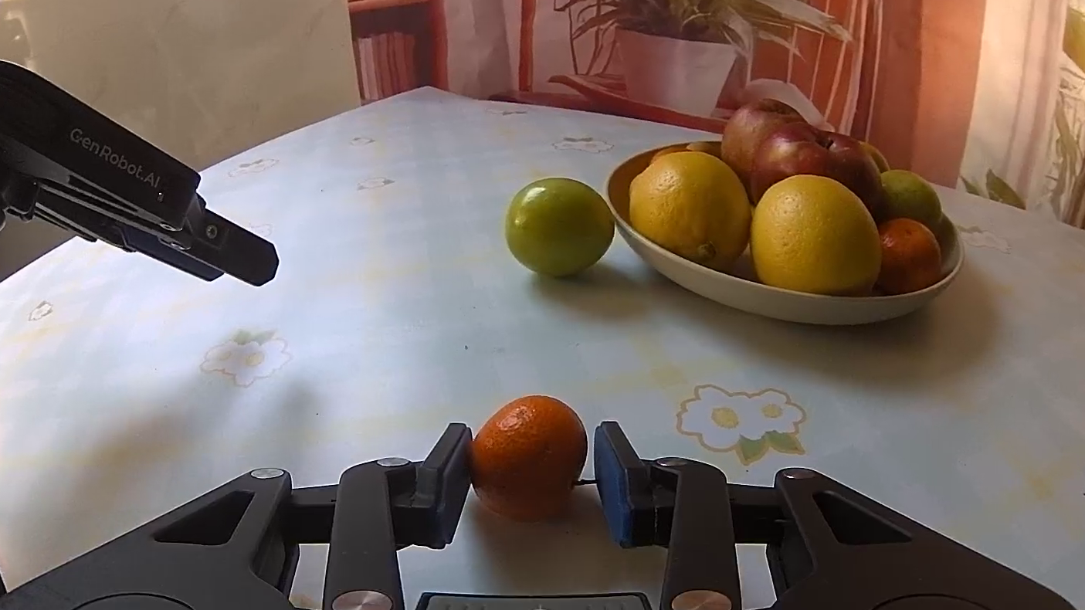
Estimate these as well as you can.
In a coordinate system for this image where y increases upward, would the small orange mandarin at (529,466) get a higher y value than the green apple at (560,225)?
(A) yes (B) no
B
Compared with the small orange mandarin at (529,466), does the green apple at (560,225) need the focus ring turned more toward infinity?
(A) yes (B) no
A
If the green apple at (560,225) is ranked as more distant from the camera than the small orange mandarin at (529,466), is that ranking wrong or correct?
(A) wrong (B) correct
B
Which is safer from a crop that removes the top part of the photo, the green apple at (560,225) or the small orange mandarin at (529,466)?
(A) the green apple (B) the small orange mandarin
B
